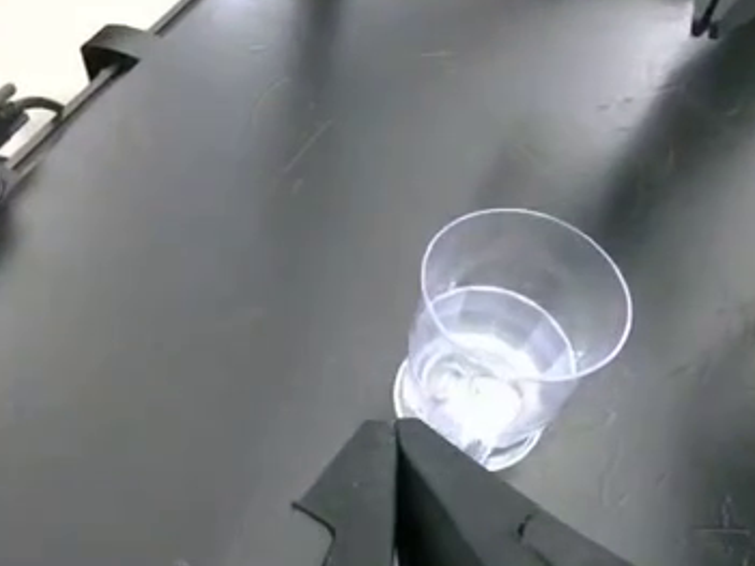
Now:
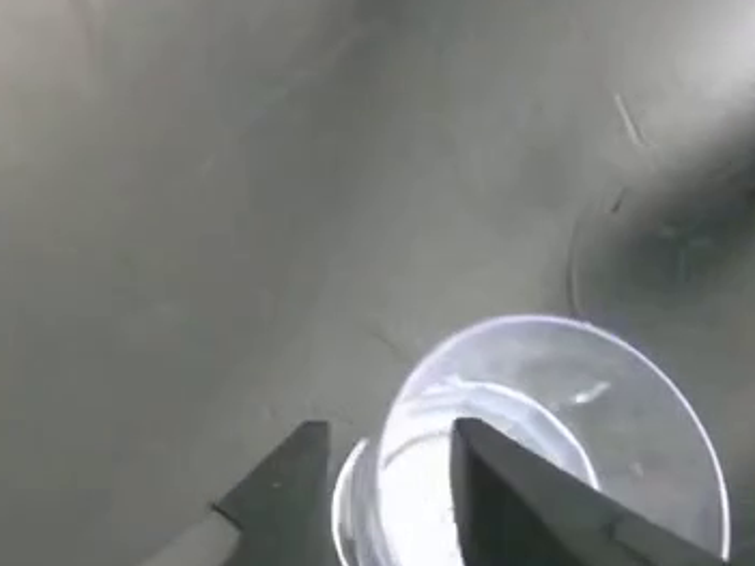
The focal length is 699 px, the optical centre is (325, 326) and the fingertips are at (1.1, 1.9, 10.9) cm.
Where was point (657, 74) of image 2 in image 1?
[531, 112]
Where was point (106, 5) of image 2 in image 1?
[150, 146]
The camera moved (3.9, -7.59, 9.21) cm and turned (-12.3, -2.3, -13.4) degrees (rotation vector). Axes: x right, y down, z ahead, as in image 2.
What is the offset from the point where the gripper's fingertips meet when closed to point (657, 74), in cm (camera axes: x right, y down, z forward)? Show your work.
Same point in image 1: (531, 112)
Lens distortion: small
Corrected for the turn = (531, 112) rotated by (12.3, 2.3, 13.4) degrees = (649, -4)
Parallax in y = -4 − 74 = -78 px
Pixels from centre = -4 − 326 = -330 px
Depth = (focal length × move down − pixels from centre × move ahead) / parallax = (699 × (-7.59) − (-330) × 9.21) / (-78) = (-5305.41 − (-3039.3)) / (-78) = -2266.11 / (-78) = 29.1 cm
Right of the camera = (x − centre x) × depth / focal length = (657 − 325) × 29.1 / 699 = 13.8 cm
Down from the camera = (y − centre y) × depth / focal length = (74 − 326) × 29.1 / 699 = -10.5 cm
From the fingertips = (right, down, depth) − fingertips = (13.8, -10.5, 29.1) − (1.1, 1.9, 10.9) = (12.7, -12.4, 18.2) cm
Would closing now pinch that exact spot? no
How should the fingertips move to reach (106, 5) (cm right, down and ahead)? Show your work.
Same point in image 1: (150, 146)
Lens distortion: small
Corrected for the turn = (150, 146) rotated by (12.3, 2.3, 13.4) degrees = (234, -59)
Parallax in x = 234 − 106 = 128 px
Pixels from centre = 234 − 325 = -91 px
Depth = (focal length × move right − pixels from centre × move ahead) / parallax = (699 × 3.9 − (-91) × 9.21) / 128 = (2726.1 − (-838.11)) / 128 = 3564.21 / 128 = 27.8 cm
Right of the camera = (x − centre x) × depth / focal length = (106 − 325) × 27.8 / 699 = -8.7 cm
Down from the camera = (y − centre y) × depth / focal length = (5 − 326) × 27.8 / 699 = -12.8 cm
From the fingertips = (right, down, depth) − fingertips = (-8.7, -12.8, 27.8) − (1.1, 1.9, 10.9) = (-9.8, -14.7, 16.9) cm
Would closing now pinch that exact spot? no
